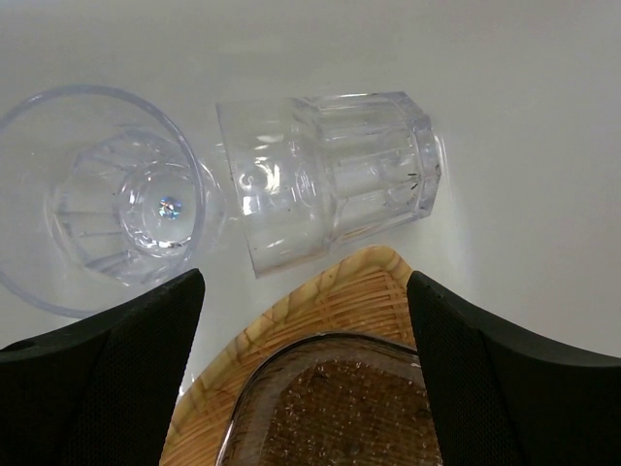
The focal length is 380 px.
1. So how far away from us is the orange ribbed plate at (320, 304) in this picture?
19.5 centimetres
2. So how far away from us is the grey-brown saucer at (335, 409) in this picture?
20.4 centimetres
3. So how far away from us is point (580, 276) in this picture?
23.0 centimetres
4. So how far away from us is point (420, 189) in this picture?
22.4 centimetres
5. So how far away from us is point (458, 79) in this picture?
22.3 centimetres
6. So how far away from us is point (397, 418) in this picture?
20.4 centimetres
